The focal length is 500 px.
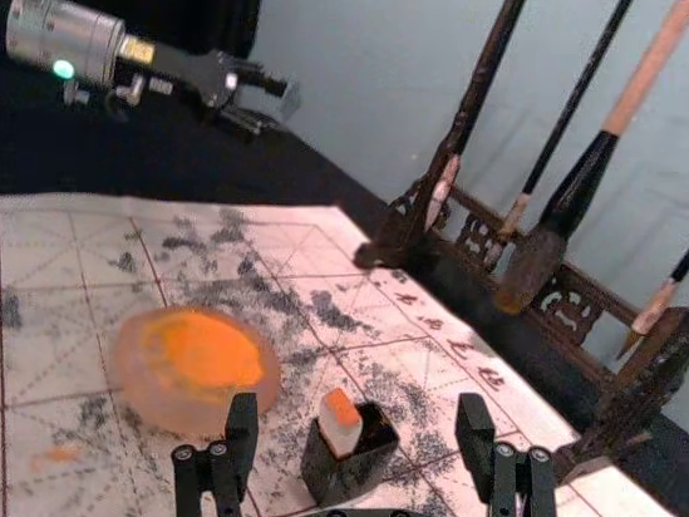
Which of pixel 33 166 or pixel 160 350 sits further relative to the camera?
pixel 33 166

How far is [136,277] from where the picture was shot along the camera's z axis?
1.191 ft

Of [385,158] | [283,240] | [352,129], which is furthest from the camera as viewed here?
[352,129]

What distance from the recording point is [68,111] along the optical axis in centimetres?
61.4

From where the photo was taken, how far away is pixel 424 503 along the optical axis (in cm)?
26.8

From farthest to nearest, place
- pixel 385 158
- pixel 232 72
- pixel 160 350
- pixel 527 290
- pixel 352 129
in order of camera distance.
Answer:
pixel 352 129 > pixel 385 158 > pixel 232 72 > pixel 527 290 > pixel 160 350

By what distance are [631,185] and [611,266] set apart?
0.247 feet

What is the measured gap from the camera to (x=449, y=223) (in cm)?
57.9

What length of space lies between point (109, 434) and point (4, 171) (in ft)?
1.043

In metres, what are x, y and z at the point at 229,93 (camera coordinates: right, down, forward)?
(-0.099, -0.141, 0.417)

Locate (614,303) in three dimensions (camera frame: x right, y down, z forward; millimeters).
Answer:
(178, 29, 328)

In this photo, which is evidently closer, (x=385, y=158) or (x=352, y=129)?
(x=385, y=158)

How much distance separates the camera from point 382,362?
1.198ft

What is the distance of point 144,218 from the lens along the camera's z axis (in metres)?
0.441

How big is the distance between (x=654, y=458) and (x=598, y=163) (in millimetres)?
220

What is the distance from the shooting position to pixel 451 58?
597 mm

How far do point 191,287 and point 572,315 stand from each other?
282mm

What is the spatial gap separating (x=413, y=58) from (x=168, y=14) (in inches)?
20.02

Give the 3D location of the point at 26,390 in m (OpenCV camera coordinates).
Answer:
(-0.165, 0.069, 0.253)

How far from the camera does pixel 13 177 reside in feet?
1.413

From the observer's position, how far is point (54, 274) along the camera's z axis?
1.107 feet

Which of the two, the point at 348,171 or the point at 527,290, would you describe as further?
the point at 348,171

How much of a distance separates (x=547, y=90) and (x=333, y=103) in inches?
14.58
